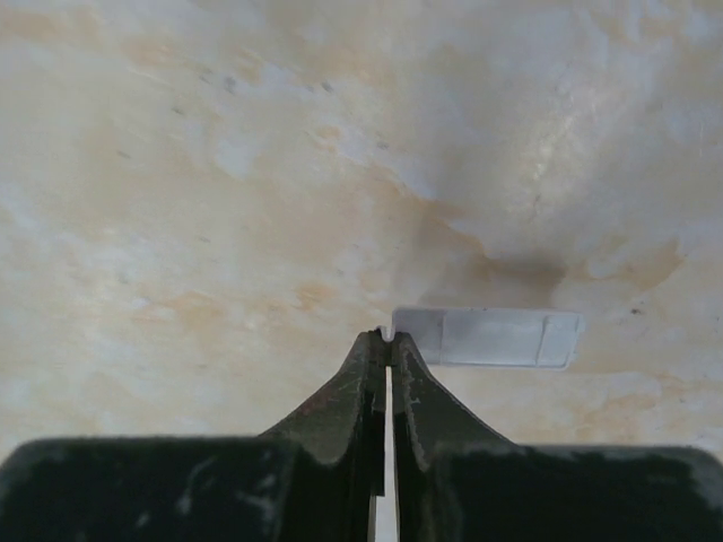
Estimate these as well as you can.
[request] How distant is the spot at x=717, y=212 from the spot at x=14, y=365 (inches)? Tell me briefly.
[reply] Around 11.0 inches.
[request] Which of the spot at x=717, y=212 and the spot at x=11, y=420 is at the greater distance from the camera? Answer in a sentence.
[reply] The spot at x=11, y=420 is deeper.
[request] Between the spot at x=14, y=365 and the spot at x=207, y=103, which is further from where the shot was taken? Answer in a sentence.
[reply] The spot at x=14, y=365 is further.
[request] In this picture, how far from the camera is the spot at x=703, y=106 (inches)? Tell me briefly.
[reply] Somewhere near 4.7 inches.
[request] what is distance of the spot at x=491, y=337 to the camera
Measure in inches. Tell me briefly.
[reply] Close to 5.8 inches.
[request] What's the distance from my viewpoint to the spot at x=443, y=175 (inches)? Answer in a sentence.
[reply] Its depth is about 5.7 inches.
[request] How much is the distance from the spot at x=207, y=103 to the spot at x=491, y=337 (inches)? Tell me briefly.
[reply] Looks like 4.3 inches.
